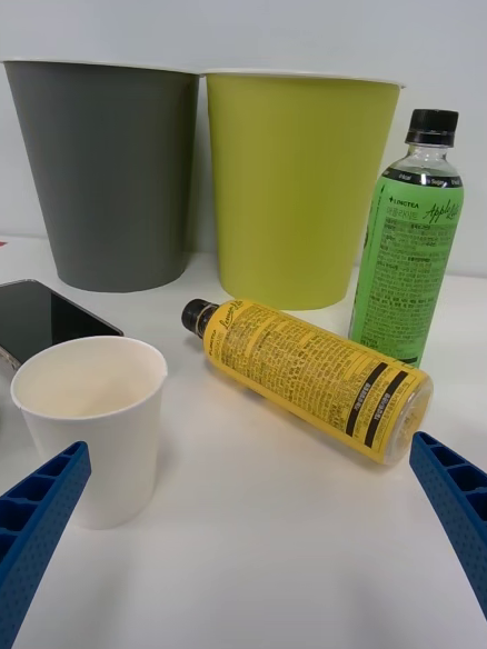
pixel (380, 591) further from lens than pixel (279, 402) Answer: No.
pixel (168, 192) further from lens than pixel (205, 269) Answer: No.
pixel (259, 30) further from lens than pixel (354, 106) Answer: Yes.
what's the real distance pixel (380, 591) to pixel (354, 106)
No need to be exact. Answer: Roughly 14 inches.
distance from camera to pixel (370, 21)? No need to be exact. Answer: Roughly 19 inches.
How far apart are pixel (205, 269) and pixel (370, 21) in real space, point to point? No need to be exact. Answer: Roughly 14 inches.
